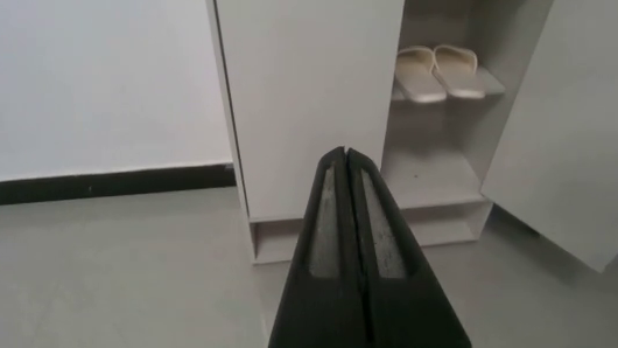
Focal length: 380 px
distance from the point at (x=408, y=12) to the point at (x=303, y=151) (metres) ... 0.40
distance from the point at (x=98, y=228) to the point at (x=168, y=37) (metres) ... 0.47
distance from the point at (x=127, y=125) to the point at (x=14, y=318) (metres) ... 0.44
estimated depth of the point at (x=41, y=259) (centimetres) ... 84
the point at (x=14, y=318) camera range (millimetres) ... 748
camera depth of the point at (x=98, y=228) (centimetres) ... 90
